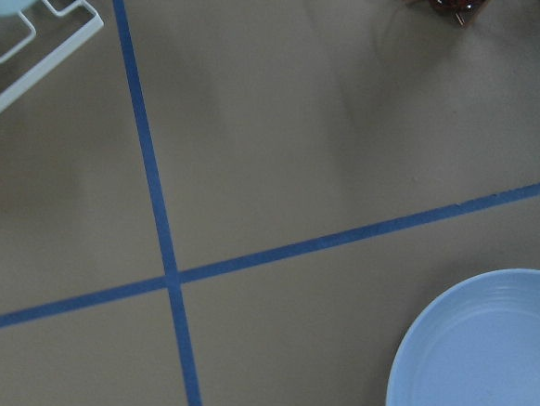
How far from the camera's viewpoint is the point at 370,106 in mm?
365

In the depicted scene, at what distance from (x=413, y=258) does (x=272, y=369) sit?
136 mm

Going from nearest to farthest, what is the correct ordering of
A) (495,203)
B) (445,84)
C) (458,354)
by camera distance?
(458,354)
(495,203)
(445,84)

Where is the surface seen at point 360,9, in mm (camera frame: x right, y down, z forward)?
(81, -172, 386)

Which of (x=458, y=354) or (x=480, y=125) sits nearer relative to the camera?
(x=458, y=354)

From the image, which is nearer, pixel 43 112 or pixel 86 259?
pixel 86 259

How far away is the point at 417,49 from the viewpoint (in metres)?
0.378

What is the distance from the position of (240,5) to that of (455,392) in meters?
0.358

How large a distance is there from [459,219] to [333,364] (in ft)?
0.493

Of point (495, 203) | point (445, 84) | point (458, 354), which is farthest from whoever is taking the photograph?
point (445, 84)

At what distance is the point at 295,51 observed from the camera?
0.375 m

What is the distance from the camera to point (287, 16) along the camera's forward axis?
383 millimetres

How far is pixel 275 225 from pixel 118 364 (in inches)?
6.10

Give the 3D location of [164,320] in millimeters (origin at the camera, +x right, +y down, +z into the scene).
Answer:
(-79, 87, 322)

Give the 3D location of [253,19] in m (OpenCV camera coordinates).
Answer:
(-0.014, -0.163, 0.382)

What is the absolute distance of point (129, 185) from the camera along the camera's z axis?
0.345 metres

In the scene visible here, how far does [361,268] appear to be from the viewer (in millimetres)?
334

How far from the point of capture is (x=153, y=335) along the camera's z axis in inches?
12.58

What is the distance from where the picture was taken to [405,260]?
1.103 feet

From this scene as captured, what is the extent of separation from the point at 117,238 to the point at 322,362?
0.597 ft

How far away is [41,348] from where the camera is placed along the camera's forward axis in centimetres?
31.6

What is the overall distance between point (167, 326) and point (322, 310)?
0.382 ft
